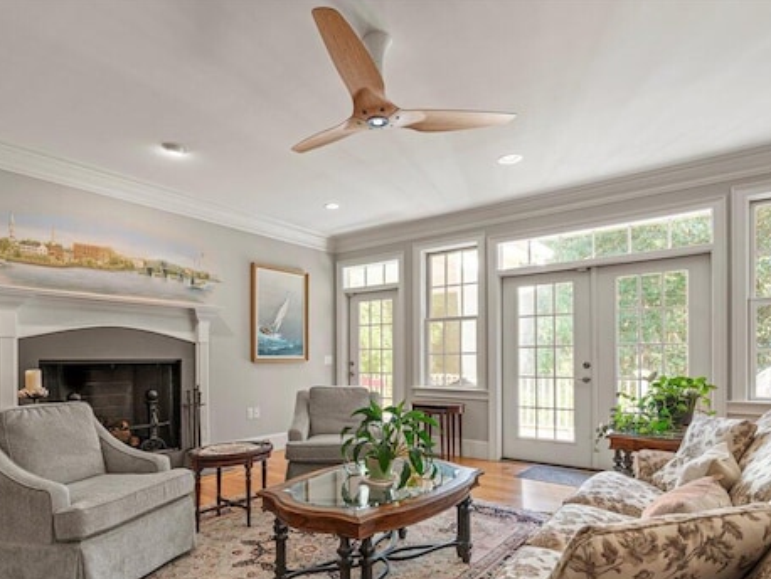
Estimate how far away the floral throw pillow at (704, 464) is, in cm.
187.9
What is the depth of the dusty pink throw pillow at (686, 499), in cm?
146.1
